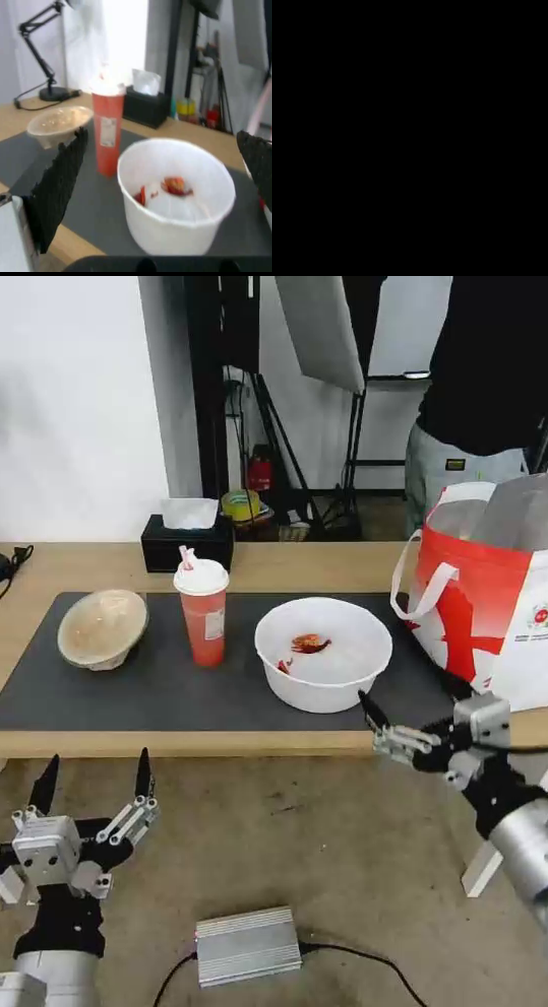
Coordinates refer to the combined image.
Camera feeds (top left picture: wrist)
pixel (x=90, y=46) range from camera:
103 cm
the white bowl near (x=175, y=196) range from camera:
45 cm
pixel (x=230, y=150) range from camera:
65 cm
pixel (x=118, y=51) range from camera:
94 cm
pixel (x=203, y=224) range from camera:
27 cm
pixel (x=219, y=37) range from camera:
246 cm
